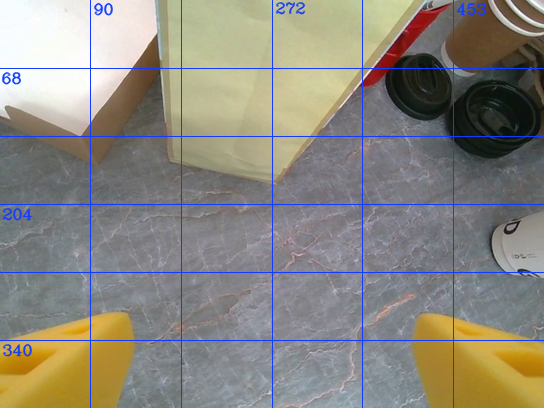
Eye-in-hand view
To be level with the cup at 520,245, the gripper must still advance 23 cm.
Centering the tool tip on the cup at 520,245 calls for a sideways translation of 27 cm right.
